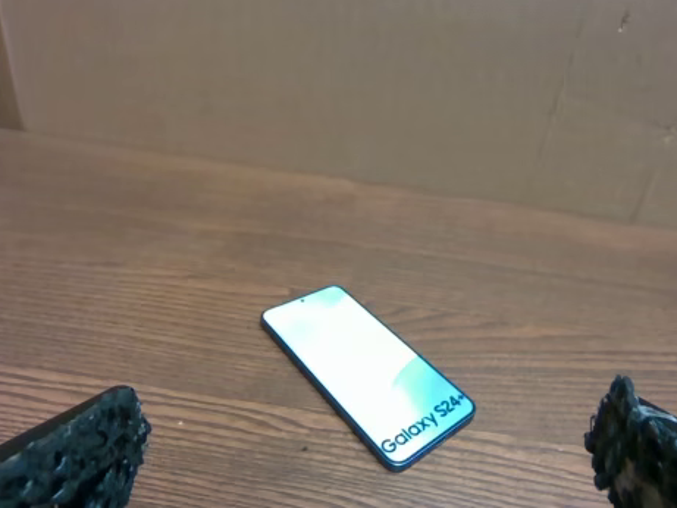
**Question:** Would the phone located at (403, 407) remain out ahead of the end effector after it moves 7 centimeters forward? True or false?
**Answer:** True.

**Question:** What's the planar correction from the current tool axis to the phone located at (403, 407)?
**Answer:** Right: 1.7 centimeters, down: 15.2 centimeters.

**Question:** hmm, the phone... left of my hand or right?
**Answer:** right

